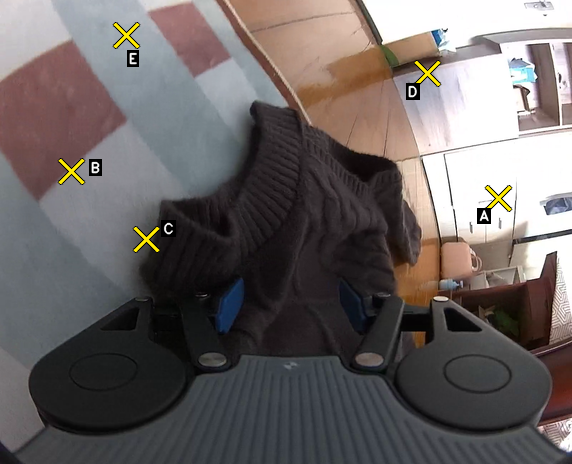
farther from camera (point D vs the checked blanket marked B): point D
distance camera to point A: 48 in
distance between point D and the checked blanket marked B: 52 in
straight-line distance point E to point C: 5 in
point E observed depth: 5 in
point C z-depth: 5 in
